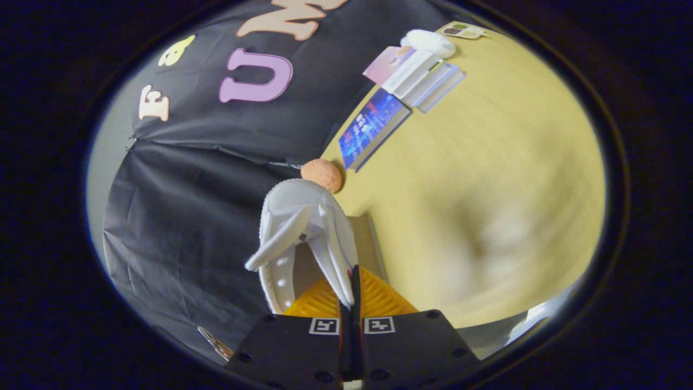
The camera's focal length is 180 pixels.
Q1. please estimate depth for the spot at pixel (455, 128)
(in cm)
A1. 26.9

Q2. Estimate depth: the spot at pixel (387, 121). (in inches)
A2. 15.1

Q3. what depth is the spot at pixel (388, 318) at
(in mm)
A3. 65

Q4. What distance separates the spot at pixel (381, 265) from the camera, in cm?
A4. 36.0

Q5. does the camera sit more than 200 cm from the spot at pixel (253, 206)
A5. no

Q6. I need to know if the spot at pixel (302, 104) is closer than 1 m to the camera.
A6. yes

